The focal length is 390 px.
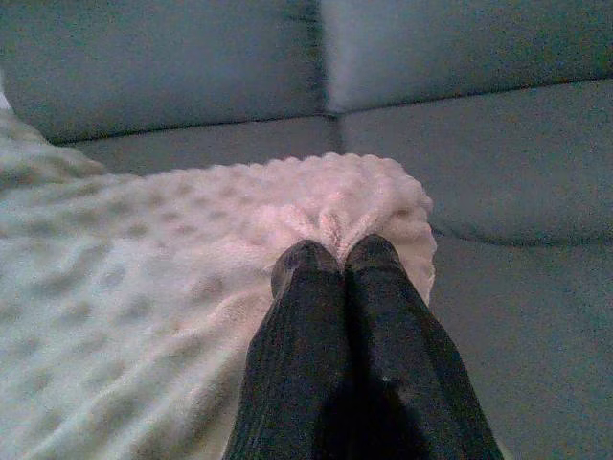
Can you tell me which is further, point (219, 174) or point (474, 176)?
point (474, 176)

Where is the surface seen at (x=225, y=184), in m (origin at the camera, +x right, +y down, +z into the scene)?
(-0.039, -0.020, 0.186)

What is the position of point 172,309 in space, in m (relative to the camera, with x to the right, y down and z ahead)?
(-0.038, 0.024, 0.108)

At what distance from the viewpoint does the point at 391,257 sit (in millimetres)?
86

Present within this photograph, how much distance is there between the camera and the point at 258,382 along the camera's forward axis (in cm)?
5.7

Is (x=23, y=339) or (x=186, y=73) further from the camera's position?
(x=186, y=73)

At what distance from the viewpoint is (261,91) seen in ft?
1.99

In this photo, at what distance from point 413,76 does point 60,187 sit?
0.54 meters

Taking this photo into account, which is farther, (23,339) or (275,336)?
(23,339)

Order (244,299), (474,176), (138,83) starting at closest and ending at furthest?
(244,299) → (474,176) → (138,83)

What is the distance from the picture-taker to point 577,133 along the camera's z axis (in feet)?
1.52

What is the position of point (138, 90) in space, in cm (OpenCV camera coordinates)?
(-25.9, -20.7, 58.9)

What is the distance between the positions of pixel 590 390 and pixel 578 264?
119 mm

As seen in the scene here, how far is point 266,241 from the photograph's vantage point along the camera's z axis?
115mm

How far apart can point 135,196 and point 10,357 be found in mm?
84

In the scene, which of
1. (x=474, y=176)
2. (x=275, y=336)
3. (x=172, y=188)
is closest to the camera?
(x=275, y=336)

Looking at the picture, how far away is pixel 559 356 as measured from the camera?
0.25m

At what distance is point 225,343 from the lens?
9.2cm

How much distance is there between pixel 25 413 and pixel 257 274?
0.211 feet

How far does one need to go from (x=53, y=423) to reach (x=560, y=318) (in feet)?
1.00

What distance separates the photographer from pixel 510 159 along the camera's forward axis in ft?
1.42

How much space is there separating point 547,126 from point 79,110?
2.208 ft

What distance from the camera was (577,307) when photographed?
0.28 meters
